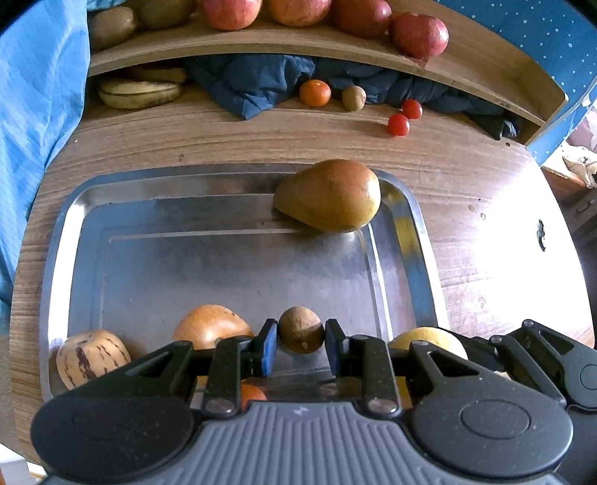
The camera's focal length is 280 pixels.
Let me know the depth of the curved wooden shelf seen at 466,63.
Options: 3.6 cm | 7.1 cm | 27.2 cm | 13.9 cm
27.2 cm
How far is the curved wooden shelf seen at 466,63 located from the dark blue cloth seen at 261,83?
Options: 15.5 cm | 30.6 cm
30.6 cm
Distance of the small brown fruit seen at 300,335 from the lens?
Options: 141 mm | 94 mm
141 mm
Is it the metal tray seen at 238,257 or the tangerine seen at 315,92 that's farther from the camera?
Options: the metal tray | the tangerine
the tangerine
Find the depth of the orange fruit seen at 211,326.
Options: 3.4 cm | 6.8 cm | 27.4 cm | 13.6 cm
13.6 cm
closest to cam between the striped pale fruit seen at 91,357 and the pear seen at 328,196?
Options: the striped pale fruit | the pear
the striped pale fruit
